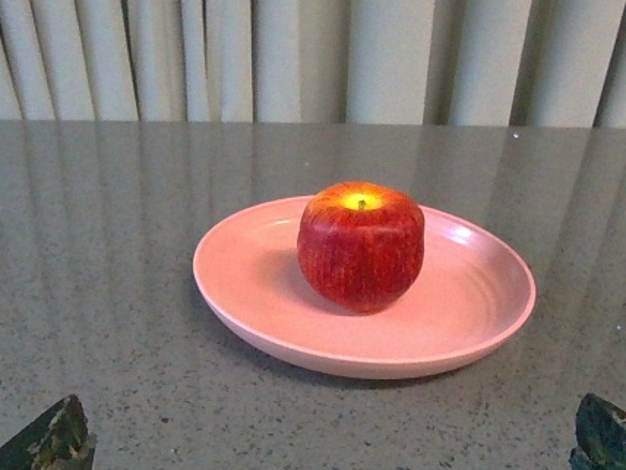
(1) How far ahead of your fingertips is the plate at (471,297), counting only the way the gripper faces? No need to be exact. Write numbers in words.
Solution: Twenty-two centimetres
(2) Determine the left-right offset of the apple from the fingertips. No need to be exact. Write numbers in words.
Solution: Right: four centimetres
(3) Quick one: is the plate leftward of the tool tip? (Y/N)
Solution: N
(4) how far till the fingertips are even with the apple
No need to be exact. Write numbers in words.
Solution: Twenty centimetres
